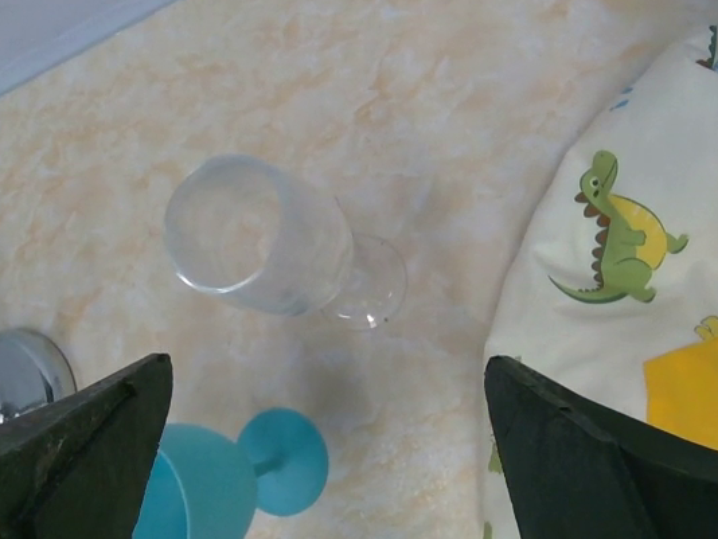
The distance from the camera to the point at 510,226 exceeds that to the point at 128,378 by 23.6 cm.
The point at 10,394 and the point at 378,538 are 33.2 cm apart.
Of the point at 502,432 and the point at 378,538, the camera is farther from the point at 378,538.
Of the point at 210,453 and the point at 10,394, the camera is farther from the point at 10,394.
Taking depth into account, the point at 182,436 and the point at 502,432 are 16.1 cm apart.
